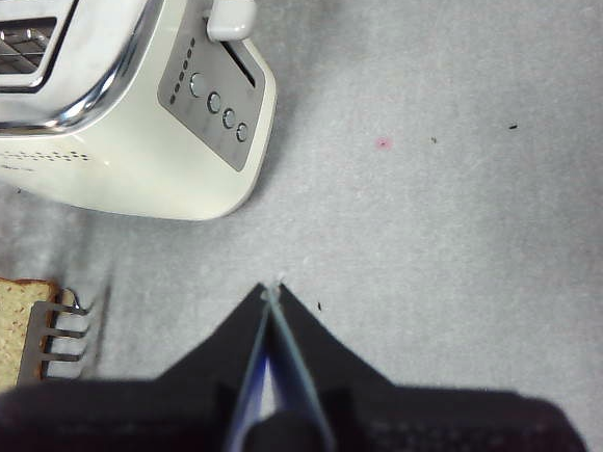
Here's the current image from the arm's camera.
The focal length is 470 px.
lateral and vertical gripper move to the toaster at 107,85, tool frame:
left 83mm and up 42mm
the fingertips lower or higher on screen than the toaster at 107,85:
lower
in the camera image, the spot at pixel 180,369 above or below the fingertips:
below
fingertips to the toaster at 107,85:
150mm
